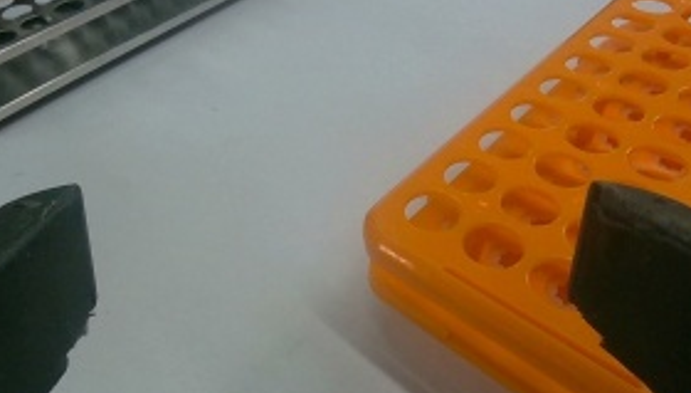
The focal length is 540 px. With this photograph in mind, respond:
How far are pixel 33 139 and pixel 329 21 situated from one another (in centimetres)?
20.8

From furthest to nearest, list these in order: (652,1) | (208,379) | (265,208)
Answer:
(652,1) → (265,208) → (208,379)

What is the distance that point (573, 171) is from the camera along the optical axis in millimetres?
193

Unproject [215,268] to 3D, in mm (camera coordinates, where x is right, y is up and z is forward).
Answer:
(-56, -31, 226)

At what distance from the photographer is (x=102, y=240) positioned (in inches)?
9.34

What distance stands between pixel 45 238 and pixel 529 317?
12.5cm

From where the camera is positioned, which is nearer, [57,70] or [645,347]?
[645,347]

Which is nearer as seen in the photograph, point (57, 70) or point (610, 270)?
point (610, 270)

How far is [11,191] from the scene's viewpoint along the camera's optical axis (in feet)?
0.86

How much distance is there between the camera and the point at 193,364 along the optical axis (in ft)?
0.63

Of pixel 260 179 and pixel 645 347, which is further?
pixel 260 179

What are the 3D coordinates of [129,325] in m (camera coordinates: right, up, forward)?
(-0.086, -0.051, 0.205)

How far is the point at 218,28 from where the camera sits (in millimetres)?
376

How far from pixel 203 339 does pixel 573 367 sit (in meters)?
0.13

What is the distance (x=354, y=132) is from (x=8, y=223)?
0.749 feet

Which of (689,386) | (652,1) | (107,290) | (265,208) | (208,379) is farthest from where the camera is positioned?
(652,1)

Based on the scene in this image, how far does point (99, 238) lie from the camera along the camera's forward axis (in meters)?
0.24

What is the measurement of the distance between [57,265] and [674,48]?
0.853ft

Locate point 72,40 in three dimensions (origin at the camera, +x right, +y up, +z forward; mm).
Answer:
(-168, 96, 317)

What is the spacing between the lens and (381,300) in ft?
0.65

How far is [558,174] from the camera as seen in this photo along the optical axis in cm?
19.4

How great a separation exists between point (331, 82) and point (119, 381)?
20.6 centimetres

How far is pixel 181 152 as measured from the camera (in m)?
0.28
